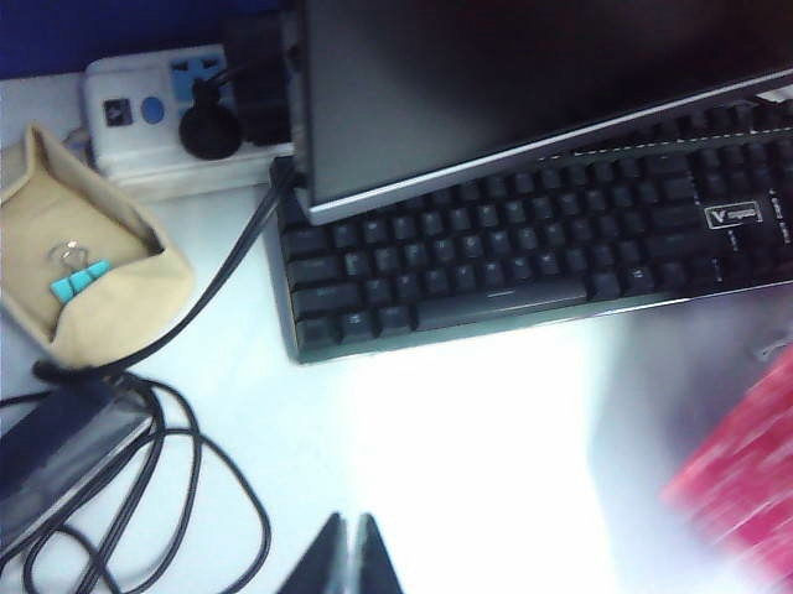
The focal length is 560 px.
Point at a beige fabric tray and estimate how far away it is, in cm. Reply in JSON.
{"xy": [56, 203], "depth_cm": 35.8}
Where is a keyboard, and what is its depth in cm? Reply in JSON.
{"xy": [607, 228], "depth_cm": 38.0}
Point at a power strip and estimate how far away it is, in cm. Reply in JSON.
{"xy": [139, 93], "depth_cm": 36.7}
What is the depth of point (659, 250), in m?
0.381
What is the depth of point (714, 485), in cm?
32.4
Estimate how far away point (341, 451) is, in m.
0.350
